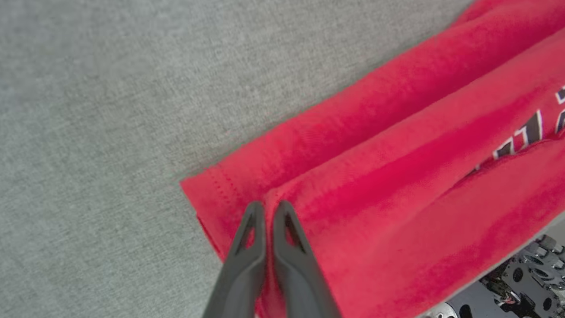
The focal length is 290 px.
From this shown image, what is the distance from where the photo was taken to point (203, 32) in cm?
11.9

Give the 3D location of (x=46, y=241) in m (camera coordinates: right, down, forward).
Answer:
(-0.092, 0.032, 0.105)

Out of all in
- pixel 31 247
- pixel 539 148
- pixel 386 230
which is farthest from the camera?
pixel 539 148

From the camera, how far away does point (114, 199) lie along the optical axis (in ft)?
0.364

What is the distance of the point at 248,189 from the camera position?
12.1 centimetres

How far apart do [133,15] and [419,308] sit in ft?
0.634

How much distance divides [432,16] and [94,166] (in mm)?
169

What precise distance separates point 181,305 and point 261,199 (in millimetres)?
58

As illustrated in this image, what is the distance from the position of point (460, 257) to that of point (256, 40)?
0.510 ft

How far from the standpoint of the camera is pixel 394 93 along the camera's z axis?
0.139 metres

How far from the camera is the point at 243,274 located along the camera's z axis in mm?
69

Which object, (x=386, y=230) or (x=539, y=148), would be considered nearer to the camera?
(x=386, y=230)

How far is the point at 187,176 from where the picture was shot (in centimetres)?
11.8

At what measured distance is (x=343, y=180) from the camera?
125mm

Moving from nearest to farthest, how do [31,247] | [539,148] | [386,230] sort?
[31,247], [386,230], [539,148]

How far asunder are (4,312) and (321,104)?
0.509 ft

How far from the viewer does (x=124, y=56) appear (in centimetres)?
11.2

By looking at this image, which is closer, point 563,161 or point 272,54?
point 272,54

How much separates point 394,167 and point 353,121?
0.027m

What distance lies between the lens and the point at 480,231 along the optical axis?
0.168 m

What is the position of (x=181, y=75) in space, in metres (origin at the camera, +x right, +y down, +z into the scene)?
(-0.041, -0.034, 0.117)

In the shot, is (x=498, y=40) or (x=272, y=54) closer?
(x=272, y=54)

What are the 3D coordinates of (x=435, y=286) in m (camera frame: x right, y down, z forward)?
(0.081, 0.068, 0.158)
